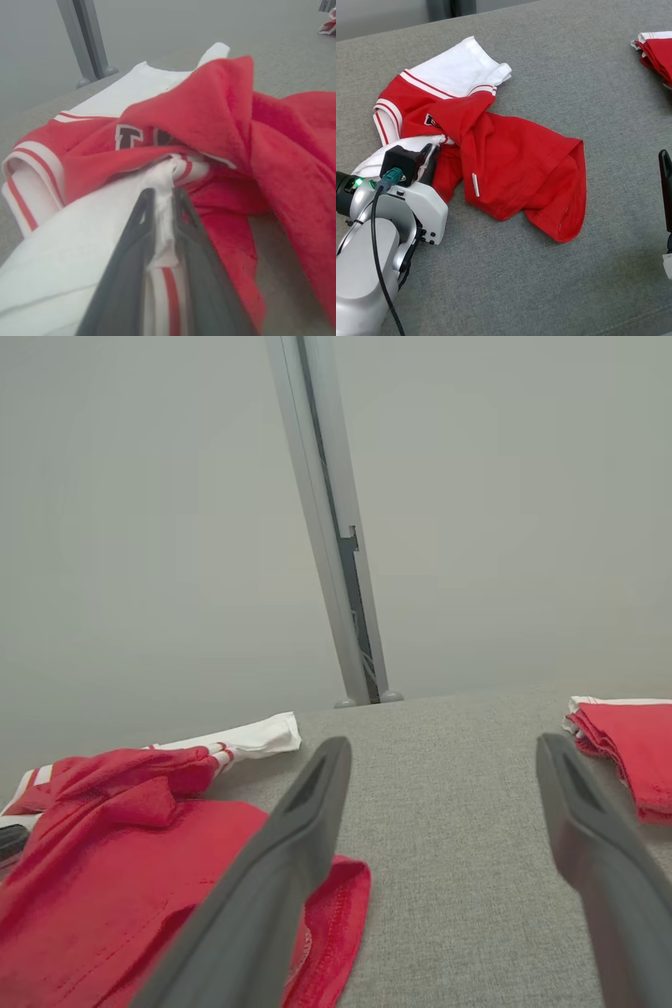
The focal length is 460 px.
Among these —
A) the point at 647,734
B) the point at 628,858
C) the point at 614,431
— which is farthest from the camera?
the point at 614,431

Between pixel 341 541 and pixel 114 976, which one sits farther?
pixel 341 541

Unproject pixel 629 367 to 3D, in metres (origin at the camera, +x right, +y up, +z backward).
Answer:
(0.363, 0.388, -0.511)

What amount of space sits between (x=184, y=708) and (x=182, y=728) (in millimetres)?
35

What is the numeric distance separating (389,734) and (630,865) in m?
0.329

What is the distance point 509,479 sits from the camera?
592mm

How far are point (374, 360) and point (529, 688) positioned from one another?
0.451m

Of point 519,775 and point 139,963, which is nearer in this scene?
point 139,963

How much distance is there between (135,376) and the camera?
1.995 feet

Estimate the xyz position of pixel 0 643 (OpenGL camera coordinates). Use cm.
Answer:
(-48.0, 4.0, -77.1)

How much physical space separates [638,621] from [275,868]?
29.24 inches

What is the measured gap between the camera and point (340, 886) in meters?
0.231

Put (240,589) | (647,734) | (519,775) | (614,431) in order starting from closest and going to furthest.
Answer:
(647,734), (519,775), (614,431), (240,589)

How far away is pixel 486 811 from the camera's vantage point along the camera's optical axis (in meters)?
0.271

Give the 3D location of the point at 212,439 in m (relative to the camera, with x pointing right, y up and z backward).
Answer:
(-0.154, 0.297, -0.628)

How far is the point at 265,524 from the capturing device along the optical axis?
664mm

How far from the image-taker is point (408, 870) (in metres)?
0.245

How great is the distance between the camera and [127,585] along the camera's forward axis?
0.717 meters

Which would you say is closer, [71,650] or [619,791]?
[619,791]

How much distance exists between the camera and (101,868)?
0.241 m

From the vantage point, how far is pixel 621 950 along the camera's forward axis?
5.5cm

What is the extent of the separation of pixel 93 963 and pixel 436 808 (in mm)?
180

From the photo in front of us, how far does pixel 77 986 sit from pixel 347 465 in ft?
1.954
